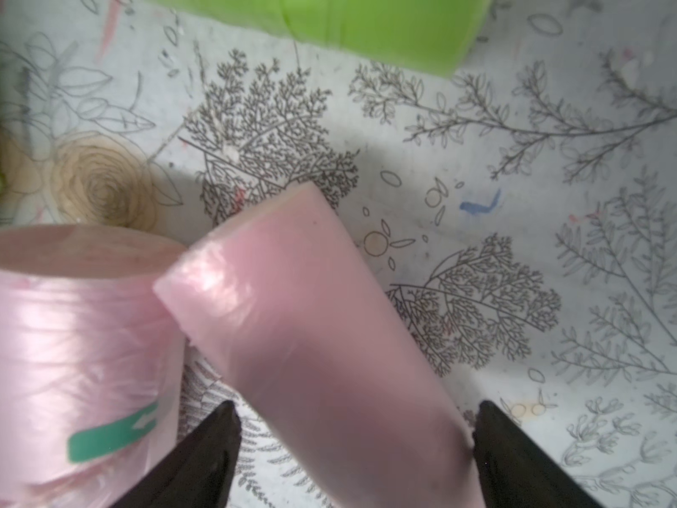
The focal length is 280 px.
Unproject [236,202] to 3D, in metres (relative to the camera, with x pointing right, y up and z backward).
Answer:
(-0.036, 0.017, -0.105)

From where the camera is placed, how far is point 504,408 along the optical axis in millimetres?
121

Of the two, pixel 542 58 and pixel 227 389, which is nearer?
pixel 542 58

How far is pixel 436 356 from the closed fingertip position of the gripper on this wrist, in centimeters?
4.1

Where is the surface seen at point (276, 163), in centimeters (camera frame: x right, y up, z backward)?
(-2.1, 2.9, -10.0)

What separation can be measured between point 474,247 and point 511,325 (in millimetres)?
35

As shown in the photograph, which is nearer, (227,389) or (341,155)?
(341,155)

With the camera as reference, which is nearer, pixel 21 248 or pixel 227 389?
pixel 21 248

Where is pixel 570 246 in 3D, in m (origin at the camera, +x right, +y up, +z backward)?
(0.087, 0.003, -0.101)

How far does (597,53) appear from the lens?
0.277 feet

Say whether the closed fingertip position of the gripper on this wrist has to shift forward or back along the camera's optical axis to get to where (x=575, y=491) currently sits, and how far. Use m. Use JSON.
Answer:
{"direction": "back", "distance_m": 0.038}

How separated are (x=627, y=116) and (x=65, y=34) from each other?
0.597ft

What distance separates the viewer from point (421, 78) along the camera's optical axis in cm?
9.0

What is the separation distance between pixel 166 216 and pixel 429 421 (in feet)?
0.361

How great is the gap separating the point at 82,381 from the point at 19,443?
0.022 meters

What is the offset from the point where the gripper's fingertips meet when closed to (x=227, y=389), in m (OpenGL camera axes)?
(-0.055, -0.004, -0.032)

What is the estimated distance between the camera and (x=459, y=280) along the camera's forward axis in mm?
107

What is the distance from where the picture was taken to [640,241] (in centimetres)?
9.8

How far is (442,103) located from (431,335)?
0.264 ft

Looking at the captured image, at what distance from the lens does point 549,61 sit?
0.086 metres

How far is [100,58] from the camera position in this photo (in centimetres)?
9.5

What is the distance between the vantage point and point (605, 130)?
9.0 cm

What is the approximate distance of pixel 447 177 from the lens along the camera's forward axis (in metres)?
0.097

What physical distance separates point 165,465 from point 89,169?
0.308ft

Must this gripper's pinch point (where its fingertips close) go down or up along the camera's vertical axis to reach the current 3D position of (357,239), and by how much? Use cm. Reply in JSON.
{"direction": "up", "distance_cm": 5.6}
